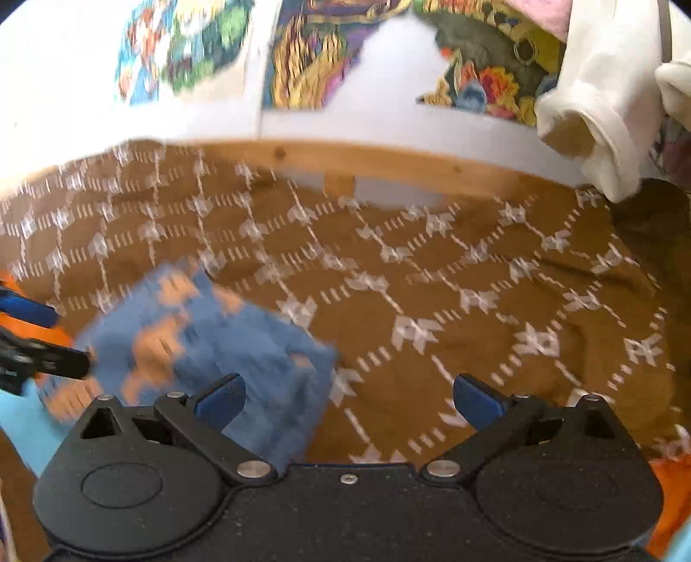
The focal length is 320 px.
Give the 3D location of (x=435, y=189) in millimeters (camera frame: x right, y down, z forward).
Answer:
(133, -163, 462)

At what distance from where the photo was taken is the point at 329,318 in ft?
0.872

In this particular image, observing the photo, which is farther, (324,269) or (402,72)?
(402,72)

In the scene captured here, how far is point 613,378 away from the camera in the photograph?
6.33 inches

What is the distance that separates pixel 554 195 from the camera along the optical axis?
31.8 centimetres

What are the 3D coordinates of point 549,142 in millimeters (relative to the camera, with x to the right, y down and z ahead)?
(229, -178, 286)

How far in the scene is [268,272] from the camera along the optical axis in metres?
0.341

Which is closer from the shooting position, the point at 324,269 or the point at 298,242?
the point at 324,269

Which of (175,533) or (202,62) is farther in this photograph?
(202,62)

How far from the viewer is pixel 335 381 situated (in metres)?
0.231

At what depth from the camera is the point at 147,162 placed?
16.98 inches

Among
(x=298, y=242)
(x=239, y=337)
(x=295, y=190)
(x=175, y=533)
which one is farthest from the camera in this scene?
(x=295, y=190)

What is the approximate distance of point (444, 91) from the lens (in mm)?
453

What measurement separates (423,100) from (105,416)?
1.909ft

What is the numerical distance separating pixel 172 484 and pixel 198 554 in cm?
1.7

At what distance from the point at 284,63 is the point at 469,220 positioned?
18.17 inches

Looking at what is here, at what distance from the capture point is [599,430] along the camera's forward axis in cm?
6.4

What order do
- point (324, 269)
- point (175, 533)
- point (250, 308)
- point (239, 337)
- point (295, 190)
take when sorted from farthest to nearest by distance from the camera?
point (295, 190), point (324, 269), point (250, 308), point (239, 337), point (175, 533)

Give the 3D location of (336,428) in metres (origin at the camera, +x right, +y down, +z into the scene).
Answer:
(-0.009, 0.093, 0.214)

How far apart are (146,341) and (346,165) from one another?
392 millimetres

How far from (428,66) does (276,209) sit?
36.4 centimetres

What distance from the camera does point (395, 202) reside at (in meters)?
0.491

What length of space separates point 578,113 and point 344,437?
0.987 feet
